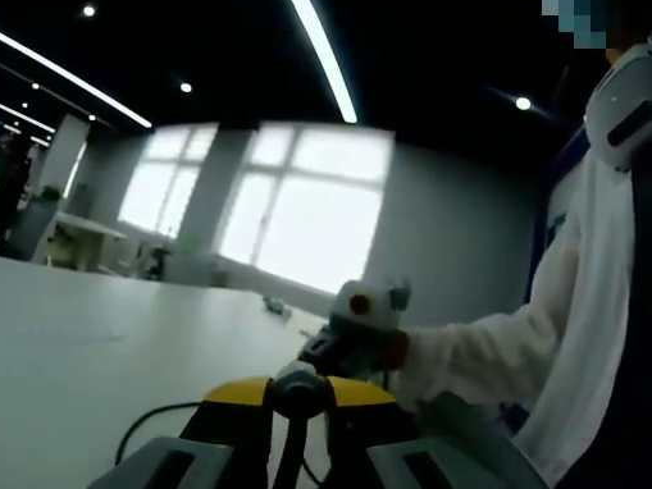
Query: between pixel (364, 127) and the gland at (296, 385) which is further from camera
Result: pixel (364, 127)
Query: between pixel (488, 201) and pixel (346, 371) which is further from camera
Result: pixel (488, 201)
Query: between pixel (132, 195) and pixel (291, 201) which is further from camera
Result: pixel (132, 195)
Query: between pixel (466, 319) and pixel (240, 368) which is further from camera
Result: pixel (466, 319)
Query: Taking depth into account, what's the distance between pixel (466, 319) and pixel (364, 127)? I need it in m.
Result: 2.15
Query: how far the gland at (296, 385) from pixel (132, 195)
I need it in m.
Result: 4.55
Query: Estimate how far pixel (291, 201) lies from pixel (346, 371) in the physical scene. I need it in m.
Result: 2.60
